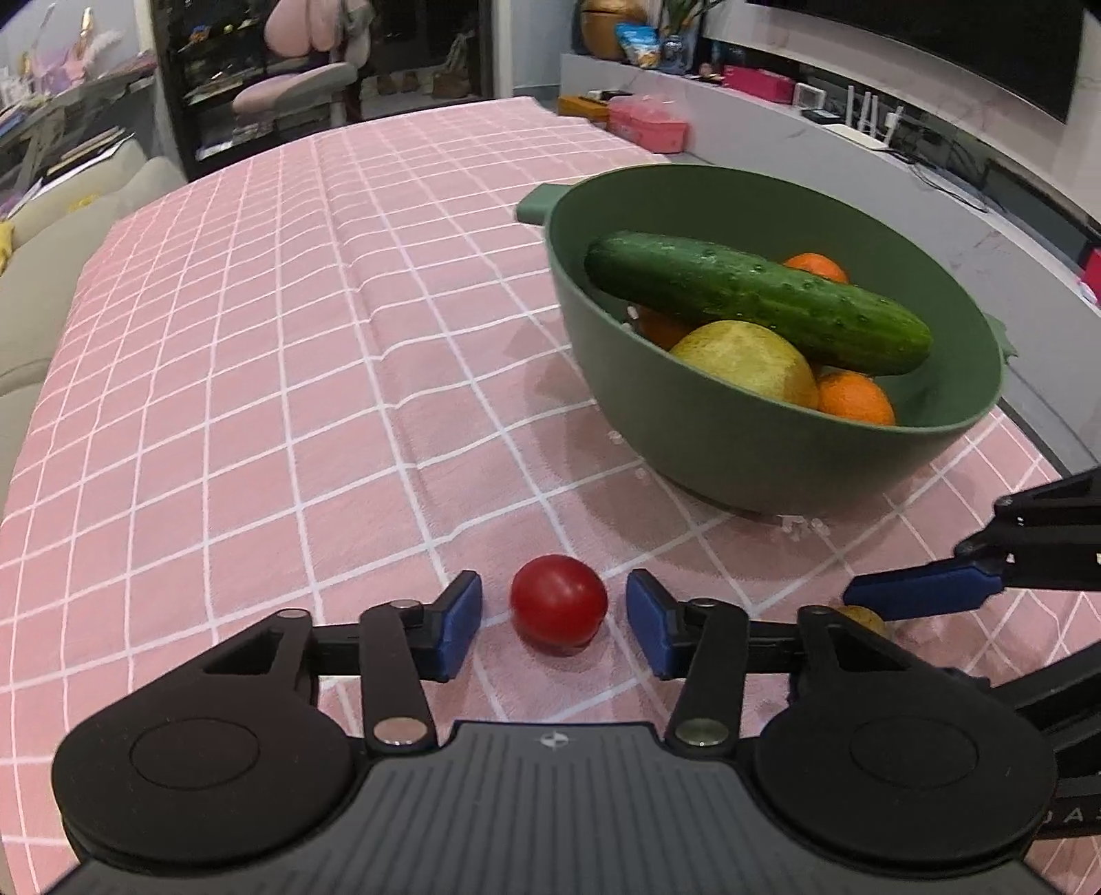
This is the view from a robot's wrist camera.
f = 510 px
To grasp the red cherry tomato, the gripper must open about 0.030 m.
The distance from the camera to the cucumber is 0.178 m.
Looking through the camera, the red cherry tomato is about 0.149 m away.
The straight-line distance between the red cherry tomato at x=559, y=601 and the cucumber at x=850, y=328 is 0.155 m.
